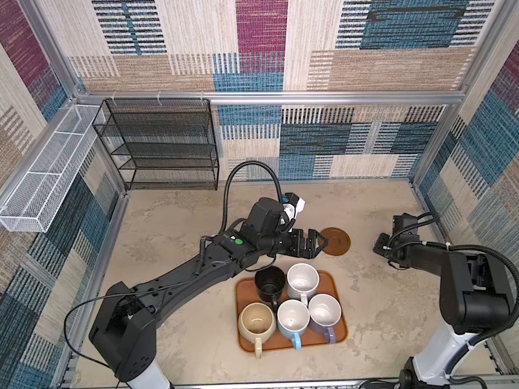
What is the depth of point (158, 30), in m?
0.815
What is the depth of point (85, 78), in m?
0.913
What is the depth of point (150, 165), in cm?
117.8
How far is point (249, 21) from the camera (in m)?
0.801
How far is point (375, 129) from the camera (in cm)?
109.3
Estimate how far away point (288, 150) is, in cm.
115.8
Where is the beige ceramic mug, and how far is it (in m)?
(257, 321), 0.866 m
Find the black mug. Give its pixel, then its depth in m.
(270, 280), 0.896 m
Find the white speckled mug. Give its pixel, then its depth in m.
(303, 278), 0.928 m
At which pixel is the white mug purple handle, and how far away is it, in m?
(325, 310), 0.866 m
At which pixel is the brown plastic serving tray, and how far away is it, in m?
(276, 312), 0.789 m
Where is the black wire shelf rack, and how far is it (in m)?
(155, 144), 1.115 m
